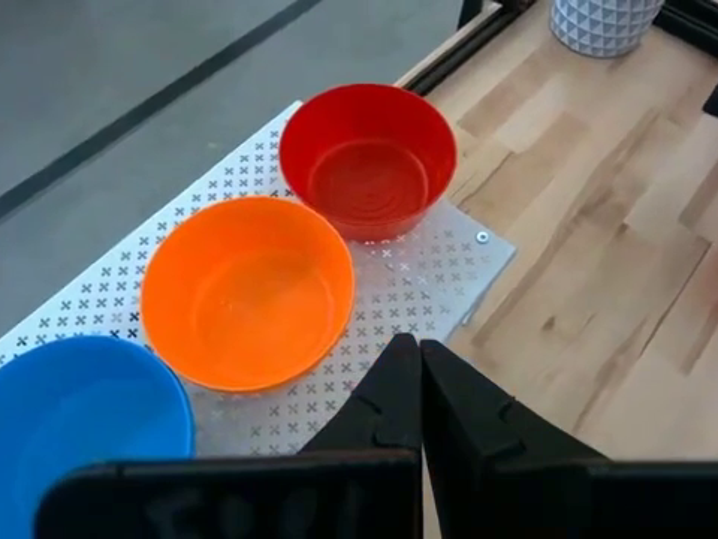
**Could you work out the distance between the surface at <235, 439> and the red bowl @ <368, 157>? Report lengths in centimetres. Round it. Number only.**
22

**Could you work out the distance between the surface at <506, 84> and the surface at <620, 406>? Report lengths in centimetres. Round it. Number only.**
40

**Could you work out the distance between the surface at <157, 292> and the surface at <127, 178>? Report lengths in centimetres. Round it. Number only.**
147

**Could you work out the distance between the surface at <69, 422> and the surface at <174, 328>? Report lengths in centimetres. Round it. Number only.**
8

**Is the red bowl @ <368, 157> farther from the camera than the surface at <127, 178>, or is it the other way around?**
surface at <127, 178>

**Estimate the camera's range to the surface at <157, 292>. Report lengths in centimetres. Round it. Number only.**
28

